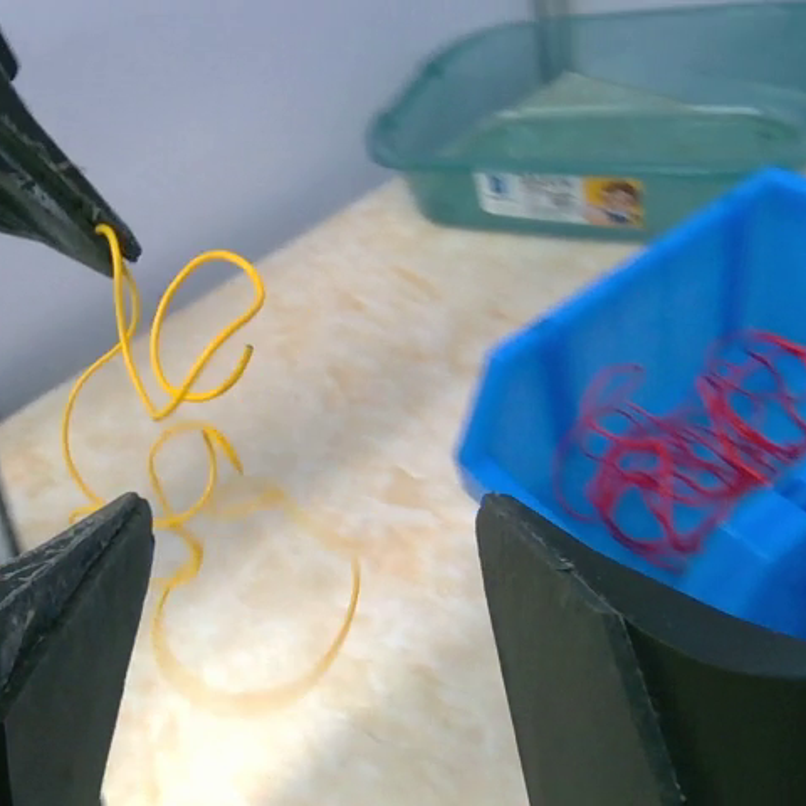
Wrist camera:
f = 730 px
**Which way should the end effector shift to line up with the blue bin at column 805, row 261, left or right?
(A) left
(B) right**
(B) right

